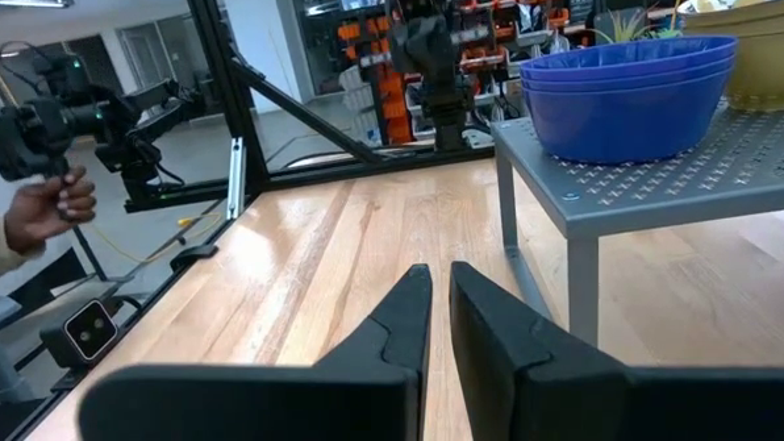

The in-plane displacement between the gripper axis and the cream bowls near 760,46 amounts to 0.22 m to the right and 0.06 m up.
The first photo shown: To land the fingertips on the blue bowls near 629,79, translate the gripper 0.11 m to the right, 0.04 m up and 0.13 m forward.
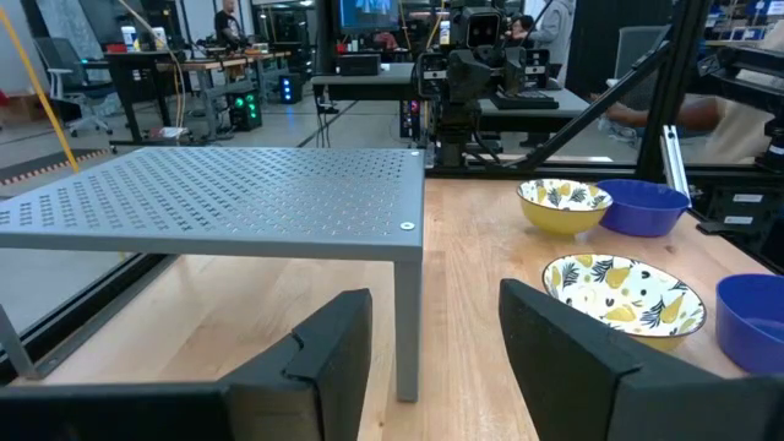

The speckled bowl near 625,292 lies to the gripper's right.
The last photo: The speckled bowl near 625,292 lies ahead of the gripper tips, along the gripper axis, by 0.24 m.
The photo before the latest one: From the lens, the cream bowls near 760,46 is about 0.26 m away.
